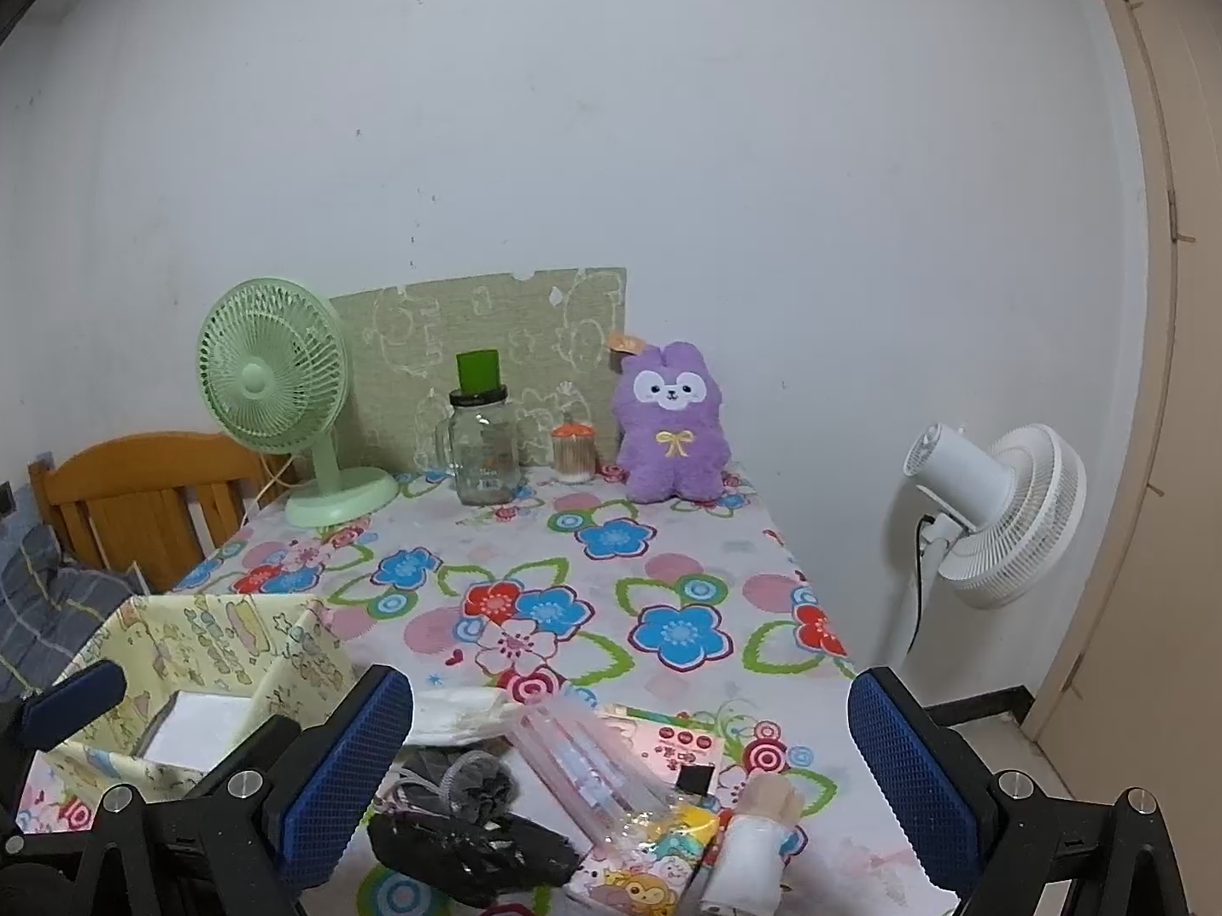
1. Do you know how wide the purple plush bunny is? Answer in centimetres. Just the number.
12.2
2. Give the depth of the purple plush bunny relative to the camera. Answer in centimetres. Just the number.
61.4
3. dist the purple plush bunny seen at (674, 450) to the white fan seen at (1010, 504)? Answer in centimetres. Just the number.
47.0
